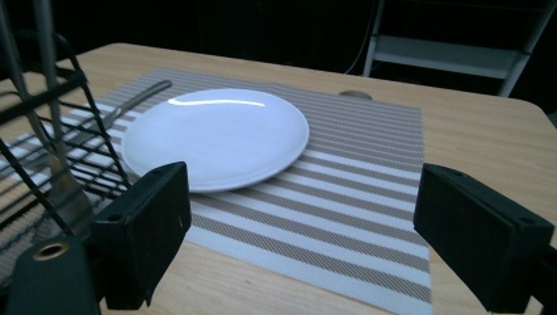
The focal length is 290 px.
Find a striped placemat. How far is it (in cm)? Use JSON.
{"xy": [315, 225], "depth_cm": 23.5}
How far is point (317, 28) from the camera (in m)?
1.965
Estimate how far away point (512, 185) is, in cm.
27.4
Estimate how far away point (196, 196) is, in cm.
26.1
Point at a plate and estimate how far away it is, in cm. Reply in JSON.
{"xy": [233, 130], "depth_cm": 33.9}
